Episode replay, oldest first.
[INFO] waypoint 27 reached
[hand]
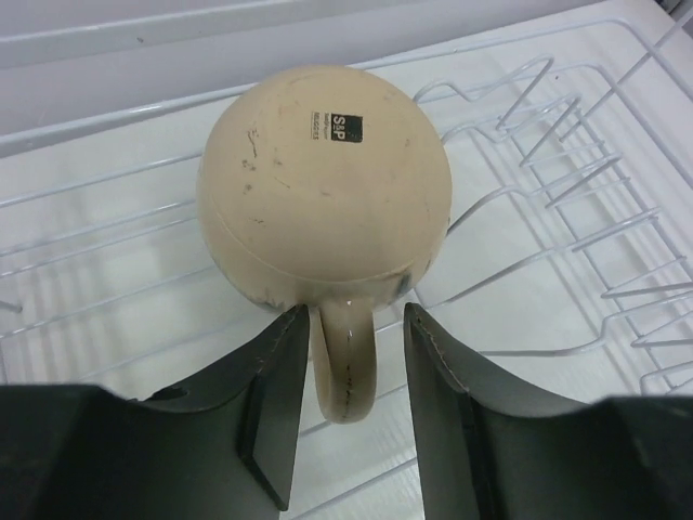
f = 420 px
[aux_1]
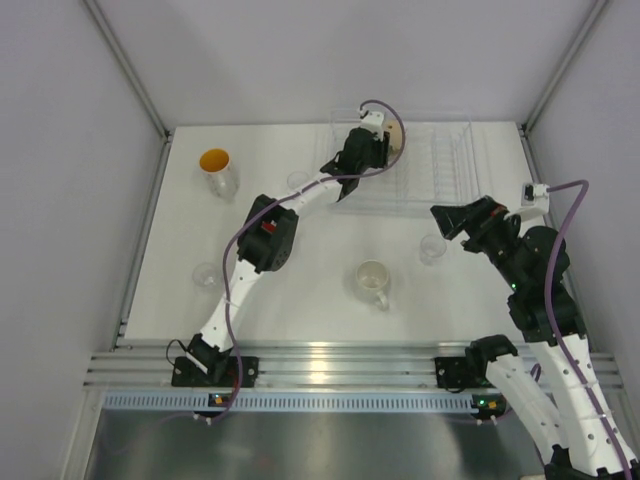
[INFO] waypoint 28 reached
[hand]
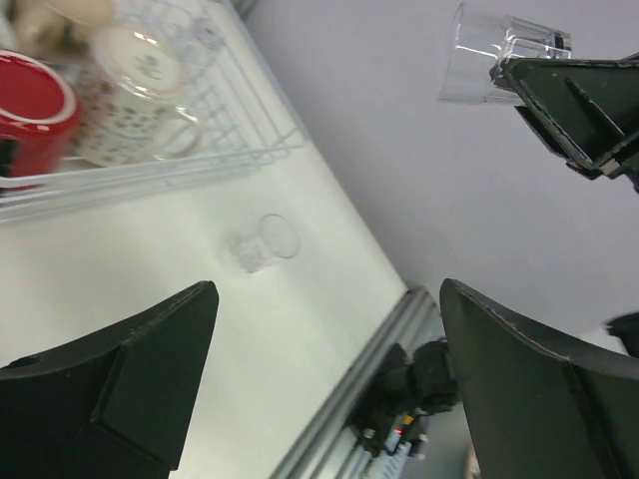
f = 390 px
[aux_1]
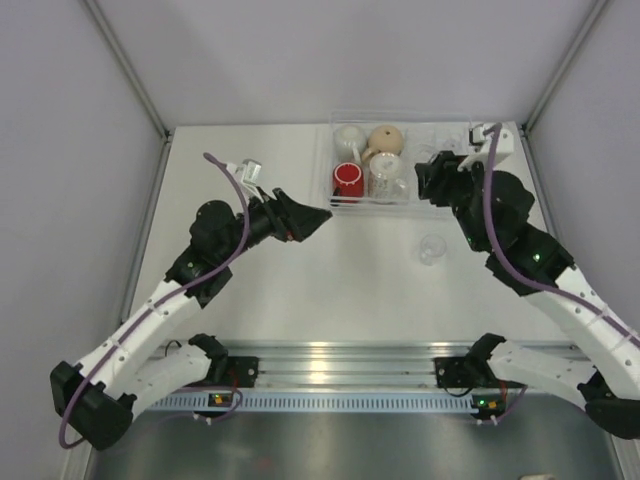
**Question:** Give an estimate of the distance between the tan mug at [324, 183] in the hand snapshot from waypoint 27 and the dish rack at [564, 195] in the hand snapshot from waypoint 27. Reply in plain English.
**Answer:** The straight-line distance between the tan mug at [324, 183] in the hand snapshot from waypoint 27 and the dish rack at [564, 195] in the hand snapshot from waypoint 27 is 21.0 cm.

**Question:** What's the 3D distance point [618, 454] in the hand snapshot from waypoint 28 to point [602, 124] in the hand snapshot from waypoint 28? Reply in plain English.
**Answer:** The real-world distance between point [618, 454] in the hand snapshot from waypoint 28 and point [602, 124] in the hand snapshot from waypoint 28 is approximately 24.0 cm.

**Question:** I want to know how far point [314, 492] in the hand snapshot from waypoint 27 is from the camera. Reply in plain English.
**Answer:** Measured from the camera, point [314, 492] in the hand snapshot from waypoint 27 is 19.5 cm away.

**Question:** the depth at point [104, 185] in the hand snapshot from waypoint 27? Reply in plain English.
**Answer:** The distance from the camera to point [104, 185] in the hand snapshot from waypoint 27 is 24.0 cm.

